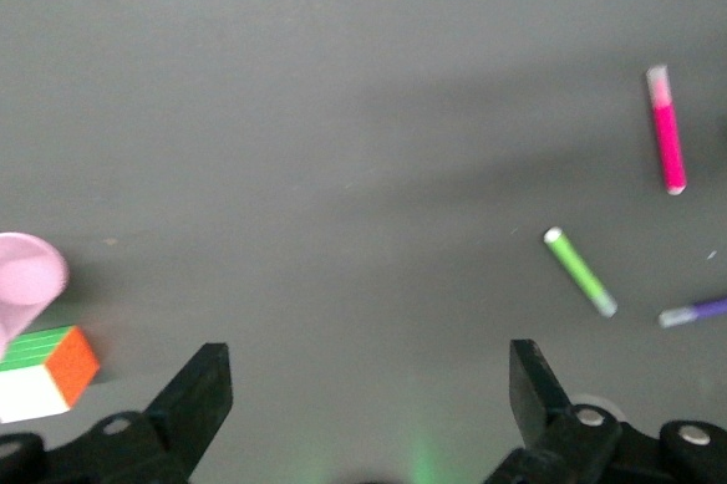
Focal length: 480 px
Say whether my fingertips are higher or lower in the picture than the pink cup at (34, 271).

Lower.

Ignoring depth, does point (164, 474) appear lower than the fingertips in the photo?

Yes.

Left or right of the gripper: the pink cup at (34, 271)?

Left.

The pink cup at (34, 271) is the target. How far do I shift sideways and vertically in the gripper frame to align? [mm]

329 mm to the left, 37 mm down.

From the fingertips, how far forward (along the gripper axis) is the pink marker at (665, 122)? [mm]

303 mm.

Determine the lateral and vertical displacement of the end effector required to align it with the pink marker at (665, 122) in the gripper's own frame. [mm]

261 mm to the right, 101 mm up.

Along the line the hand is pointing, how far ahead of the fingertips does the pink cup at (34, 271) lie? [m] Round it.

0.27 m.

